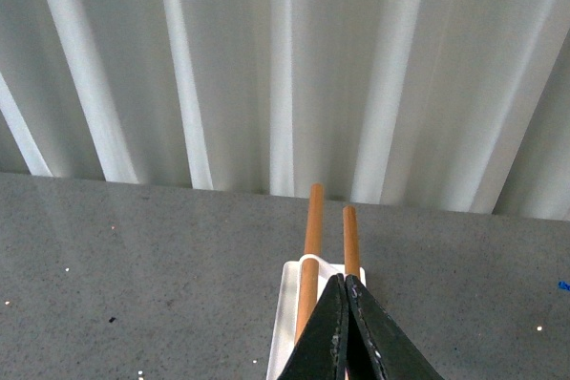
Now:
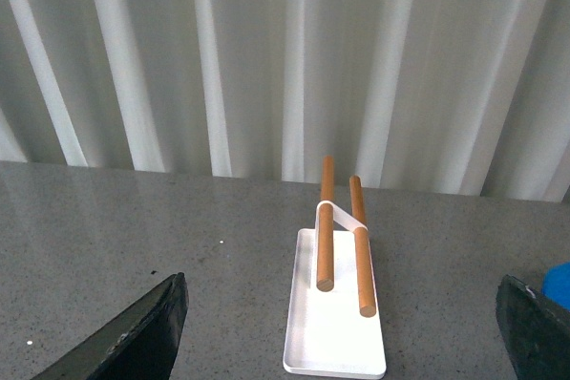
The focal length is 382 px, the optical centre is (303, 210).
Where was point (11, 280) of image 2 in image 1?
out of view
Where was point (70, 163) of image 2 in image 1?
[33, 172]
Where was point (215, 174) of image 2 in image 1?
[195, 186]
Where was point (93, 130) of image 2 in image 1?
[56, 136]
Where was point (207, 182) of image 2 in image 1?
[185, 197]
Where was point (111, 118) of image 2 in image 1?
[76, 123]
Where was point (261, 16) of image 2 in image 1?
[241, 8]
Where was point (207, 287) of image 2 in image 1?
[173, 341]
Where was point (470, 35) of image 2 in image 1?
[490, 33]
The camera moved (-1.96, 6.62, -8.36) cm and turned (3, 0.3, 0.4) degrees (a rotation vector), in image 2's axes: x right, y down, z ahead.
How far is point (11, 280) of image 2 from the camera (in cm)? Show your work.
In image 1: out of view, so can't triangulate
Depth by eye ≈ 48.7 cm
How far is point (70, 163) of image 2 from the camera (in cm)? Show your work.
In image 1: (33, 172)
Lens distortion: small
Corrected for the turn = (33, 172) rotated by (-3, -0.3, -0.4) degrees = (31, 194)
Disparity in x = 31 − 70 = -39 px
Pixels from centre = 31 − 303 = -272 px
Depth = (focal length × move right − pixels from centre × move ahead) / disparity = (382 × (-1.96) − (-272) × (-8.36)) / (-39) = (-748.72 − 2273.92) / (-39) = -3022.64 / (-39) = 77.5 cm
